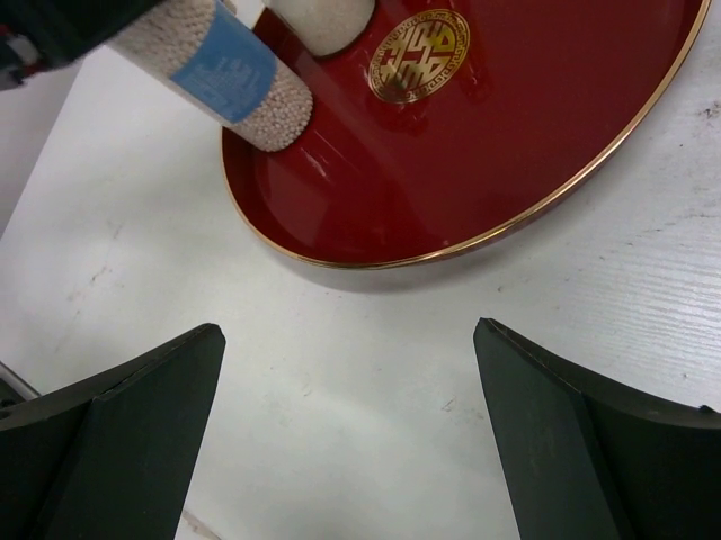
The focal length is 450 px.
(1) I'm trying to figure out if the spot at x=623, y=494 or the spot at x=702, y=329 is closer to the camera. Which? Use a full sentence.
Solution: The nearer to the camera, of the spot at x=623, y=494 and the spot at x=702, y=329, is the spot at x=623, y=494.
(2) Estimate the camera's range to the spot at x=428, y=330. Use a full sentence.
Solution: The spot at x=428, y=330 lies at roughly 226 millimeters from the camera.
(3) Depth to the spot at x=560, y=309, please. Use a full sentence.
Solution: In this image, the depth of the spot at x=560, y=309 is roughly 196 millimeters.
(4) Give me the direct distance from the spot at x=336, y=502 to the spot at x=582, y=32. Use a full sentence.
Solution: The vector from the spot at x=336, y=502 to the spot at x=582, y=32 has a length of 272 millimeters.
